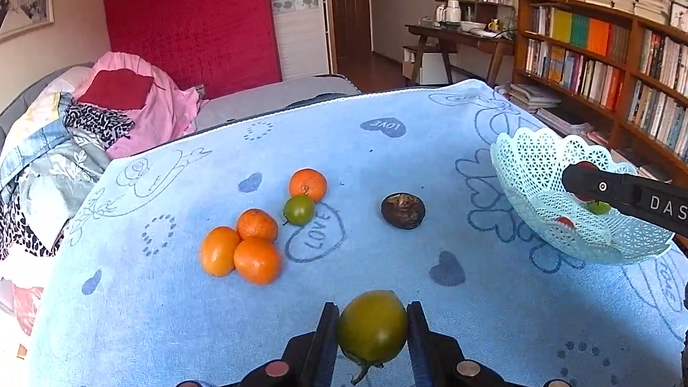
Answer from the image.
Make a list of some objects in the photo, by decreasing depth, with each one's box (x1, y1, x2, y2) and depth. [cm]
wooden desk: [406, 25, 514, 87]; 178.9 cm
pink blanket: [74, 52, 201, 158]; 133.4 cm
light blue plastic basket: [491, 128, 673, 265]; 32.0 cm
orange fruit: [288, 168, 327, 203]; 29.7 cm
dark brown dried fruit: [381, 193, 425, 230]; 27.8 cm
orange fruit: [236, 208, 278, 242]; 25.2 cm
orange fruit: [199, 227, 241, 276]; 23.3 cm
orange fruit: [233, 237, 282, 285]; 22.8 cm

